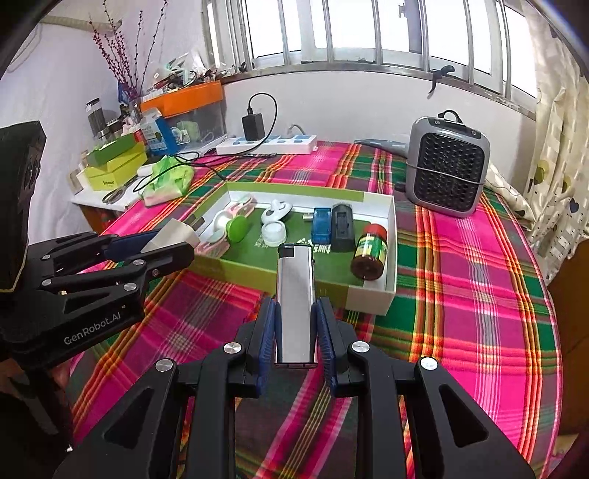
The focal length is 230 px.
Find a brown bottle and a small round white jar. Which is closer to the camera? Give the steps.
Brown bottle: at (369, 254), depth ≈ 19.3 cm
Small round white jar: at (274, 232), depth ≈ 24.8 cm
Depths: 19.3 < 24.8
Answer: brown bottle
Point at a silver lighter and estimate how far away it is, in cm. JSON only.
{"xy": [295, 301], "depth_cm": 12.2}
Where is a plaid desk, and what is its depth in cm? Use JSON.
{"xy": [470, 287], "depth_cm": 18.4}
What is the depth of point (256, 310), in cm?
20.0
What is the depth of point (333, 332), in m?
0.087
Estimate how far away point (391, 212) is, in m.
0.245
